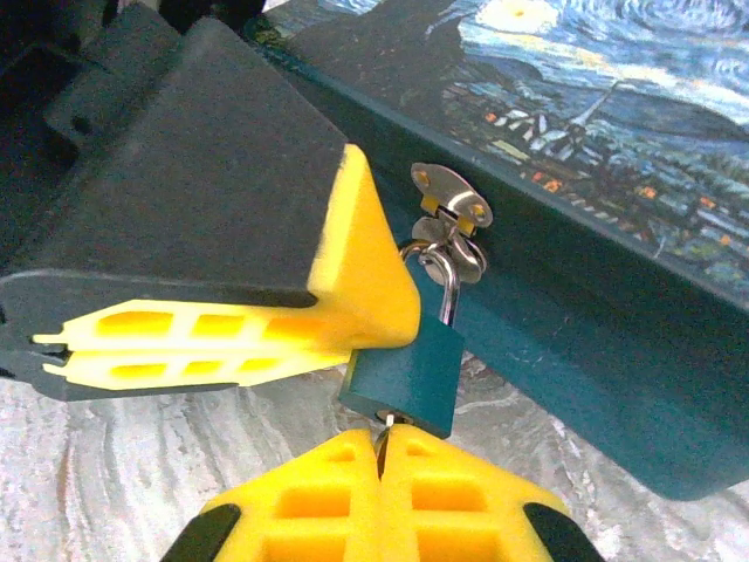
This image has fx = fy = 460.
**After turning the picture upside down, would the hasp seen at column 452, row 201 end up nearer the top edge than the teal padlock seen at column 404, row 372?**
no

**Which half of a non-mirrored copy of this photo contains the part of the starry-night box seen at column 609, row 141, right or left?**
right

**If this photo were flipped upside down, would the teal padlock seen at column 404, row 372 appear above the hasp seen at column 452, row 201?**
yes

